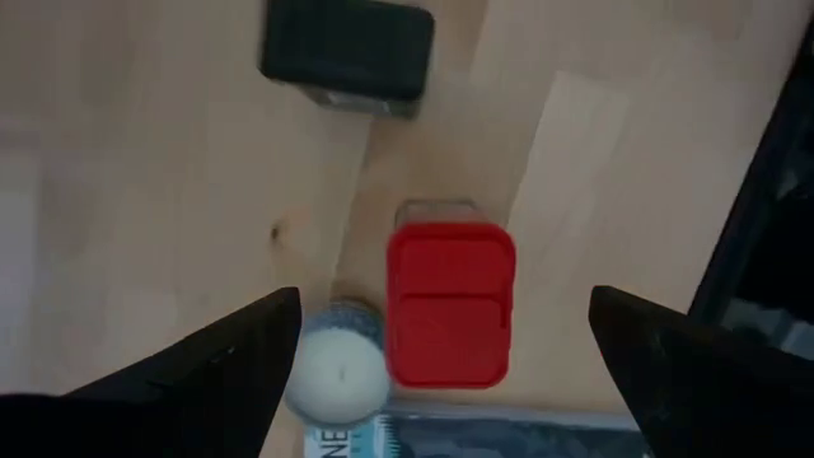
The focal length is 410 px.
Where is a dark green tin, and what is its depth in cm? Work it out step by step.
Location: (349, 47)
Edge pixels: (260, 41), (429, 64)
Size in the image = √((429 - 260)² + (64 - 41)²) = 171 px
Real size ≈ 5.7 cm
Distance from the camera = focal length · real size / size in the image = 410 · 5.7 / 171 = 13.7 cm
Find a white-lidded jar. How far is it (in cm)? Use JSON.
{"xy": [338, 373], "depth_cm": 20.7}
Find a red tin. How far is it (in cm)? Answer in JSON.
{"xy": [450, 303], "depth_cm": 15.1}
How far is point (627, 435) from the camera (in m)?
0.246
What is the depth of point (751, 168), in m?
0.224
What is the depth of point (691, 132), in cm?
22.1
